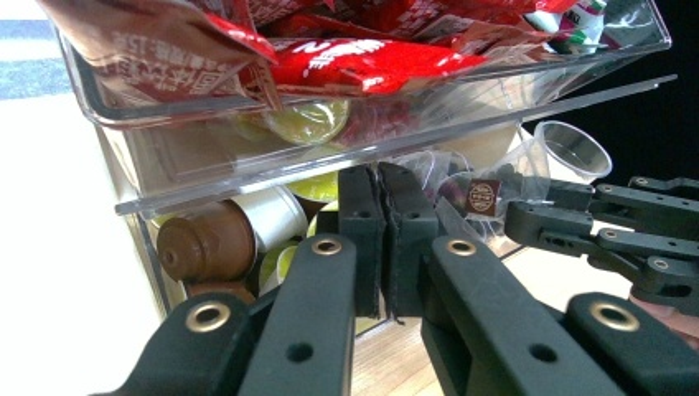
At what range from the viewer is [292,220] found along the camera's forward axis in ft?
0.669

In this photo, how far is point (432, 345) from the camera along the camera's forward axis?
7.5cm

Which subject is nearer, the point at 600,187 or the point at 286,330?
the point at 286,330

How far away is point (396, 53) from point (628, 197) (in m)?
0.202

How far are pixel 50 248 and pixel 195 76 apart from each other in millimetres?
271

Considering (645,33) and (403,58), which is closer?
(403,58)

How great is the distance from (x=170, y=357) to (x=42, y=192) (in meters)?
0.303

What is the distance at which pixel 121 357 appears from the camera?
214mm

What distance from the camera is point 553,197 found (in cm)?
20.7

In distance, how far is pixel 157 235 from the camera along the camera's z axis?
0.177 meters

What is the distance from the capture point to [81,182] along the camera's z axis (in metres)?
0.282

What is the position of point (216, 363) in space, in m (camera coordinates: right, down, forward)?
(-0.018, 0.023, 0.049)

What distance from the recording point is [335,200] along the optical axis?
0.667 feet

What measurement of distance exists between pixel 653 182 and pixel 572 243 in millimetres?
76

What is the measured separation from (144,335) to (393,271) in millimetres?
208

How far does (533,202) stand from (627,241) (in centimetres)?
4.9

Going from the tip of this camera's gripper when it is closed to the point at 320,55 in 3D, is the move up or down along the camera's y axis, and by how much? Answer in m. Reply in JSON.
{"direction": "up", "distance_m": 0.026}

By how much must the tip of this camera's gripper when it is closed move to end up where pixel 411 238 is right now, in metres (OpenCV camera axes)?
(0.005, 0.007, -0.028)

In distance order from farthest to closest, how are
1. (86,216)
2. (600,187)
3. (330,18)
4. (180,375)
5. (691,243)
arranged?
(86,216) > (600,187) > (691,243) > (330,18) > (180,375)

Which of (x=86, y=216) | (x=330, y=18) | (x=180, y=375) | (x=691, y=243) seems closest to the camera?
(x=180, y=375)

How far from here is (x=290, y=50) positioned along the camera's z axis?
0.068 metres

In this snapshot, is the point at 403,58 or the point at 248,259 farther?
the point at 248,259

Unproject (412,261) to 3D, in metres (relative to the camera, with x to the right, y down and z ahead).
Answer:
(0.015, 0.015, 0.084)

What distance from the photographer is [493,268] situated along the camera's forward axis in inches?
2.69

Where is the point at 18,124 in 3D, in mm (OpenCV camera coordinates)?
(-284, -63, 305)

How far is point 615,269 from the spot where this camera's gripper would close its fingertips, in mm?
132

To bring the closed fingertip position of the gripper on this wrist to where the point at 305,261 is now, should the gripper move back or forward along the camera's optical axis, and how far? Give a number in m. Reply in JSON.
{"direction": "back", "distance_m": 0.040}
